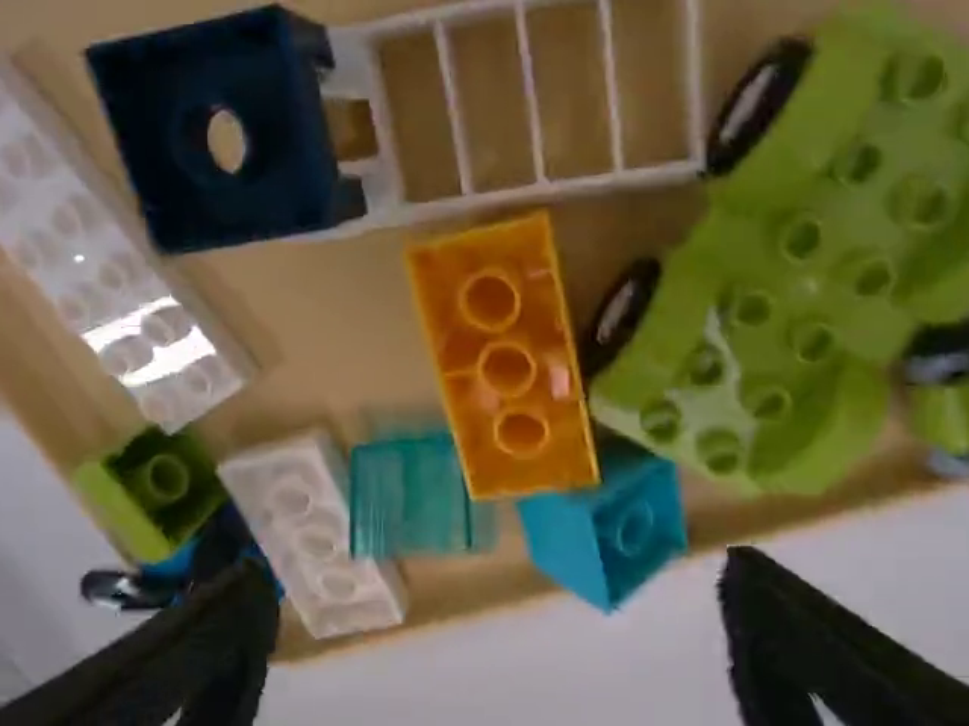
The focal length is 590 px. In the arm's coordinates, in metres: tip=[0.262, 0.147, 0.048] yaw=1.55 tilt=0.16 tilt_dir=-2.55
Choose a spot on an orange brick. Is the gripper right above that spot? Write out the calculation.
Orange brick: at (507, 363)
Where the gripper would land: (518, 448)
Error right in the image ~ -0.002 m
Error up in the image ~ 0.021 m
Image right, in the arm's axes = (cos(yaw), sin(yaw)) = (cos(1.55), sin(1.55)) = (0.021, 1.000)
Image up, in the arm's axes = (-sin(yaw), cos(yaw)) = (-1.000, 0.021)
Move = error right * image right + error up * image up = -0.002 * (0.021, 1.000) + 0.021 * (-1.000, 0.021) = (-0.021, -0.002) m
New position = tip + move = (0.262, 0.147) + (-0.021, -0.002) = (0.241, 0.145) m
Length of the move = sqrt((-0.021)**2 + (-0.002)**2) = 0.021 m
Lined up (within 0.02 m)? 0.021 >= 0.02, so no
